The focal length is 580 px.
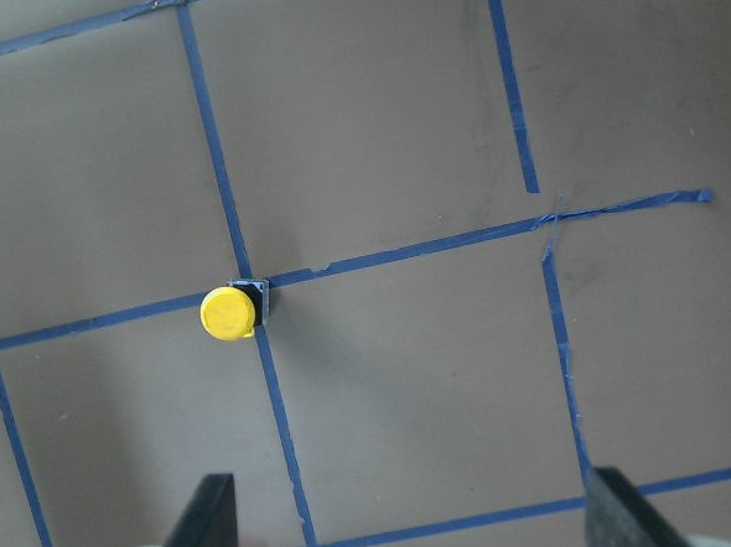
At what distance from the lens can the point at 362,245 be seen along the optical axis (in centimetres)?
46.9

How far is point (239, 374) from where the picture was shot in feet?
1.60

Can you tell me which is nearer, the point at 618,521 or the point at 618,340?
the point at 618,521

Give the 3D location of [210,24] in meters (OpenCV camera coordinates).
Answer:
(-0.123, -0.197, 0.454)

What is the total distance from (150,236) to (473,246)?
26.6 cm

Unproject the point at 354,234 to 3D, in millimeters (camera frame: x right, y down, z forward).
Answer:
(-9, -32, 468)

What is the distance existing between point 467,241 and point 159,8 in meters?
0.31

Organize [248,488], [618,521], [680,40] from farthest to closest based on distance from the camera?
[248,488], [680,40], [618,521]

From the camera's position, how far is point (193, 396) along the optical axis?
19.33 inches

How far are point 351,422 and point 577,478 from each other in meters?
0.20

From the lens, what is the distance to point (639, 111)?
0.45 metres

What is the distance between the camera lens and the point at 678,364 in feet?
1.53

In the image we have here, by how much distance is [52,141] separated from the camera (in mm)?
472

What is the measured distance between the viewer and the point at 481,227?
1.515 feet

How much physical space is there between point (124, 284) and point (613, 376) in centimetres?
41.3

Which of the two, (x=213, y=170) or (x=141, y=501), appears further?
(x=141, y=501)

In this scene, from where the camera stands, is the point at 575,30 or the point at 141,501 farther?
the point at 141,501

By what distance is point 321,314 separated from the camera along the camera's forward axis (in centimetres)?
47.7

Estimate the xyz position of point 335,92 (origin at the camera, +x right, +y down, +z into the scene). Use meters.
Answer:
(-0.024, -0.144, 0.456)

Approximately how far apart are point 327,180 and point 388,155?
2.06 inches

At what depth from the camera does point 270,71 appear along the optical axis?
456mm

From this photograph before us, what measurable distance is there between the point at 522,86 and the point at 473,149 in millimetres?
60

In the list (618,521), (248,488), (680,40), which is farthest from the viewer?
(248,488)
